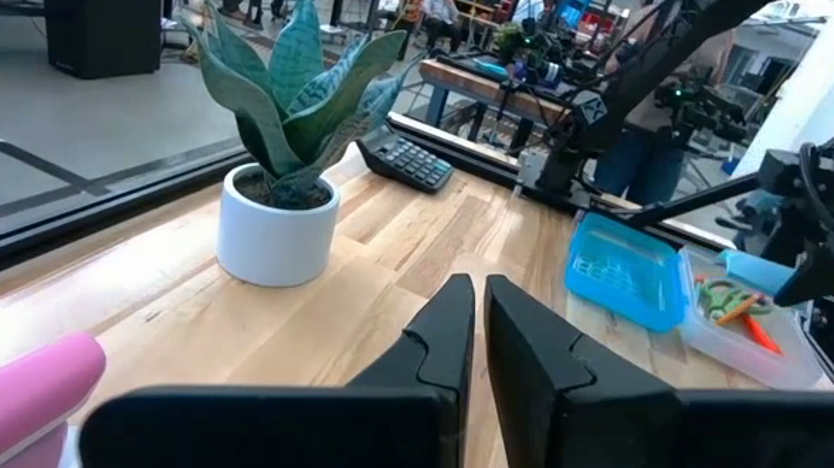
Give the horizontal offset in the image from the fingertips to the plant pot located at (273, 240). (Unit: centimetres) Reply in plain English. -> In the left-right direction, the plant pot located at (273, 240) is displaced from the claw by 15.0 centimetres left.
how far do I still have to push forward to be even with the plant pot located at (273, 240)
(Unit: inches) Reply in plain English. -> The approach-axis offset between the TCP and the plant pot located at (273, 240) is 9.7 inches.
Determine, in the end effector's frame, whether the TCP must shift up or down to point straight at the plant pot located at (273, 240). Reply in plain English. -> In gripper coordinates, the vertical direction toward the plant pot located at (273, 240) is down.
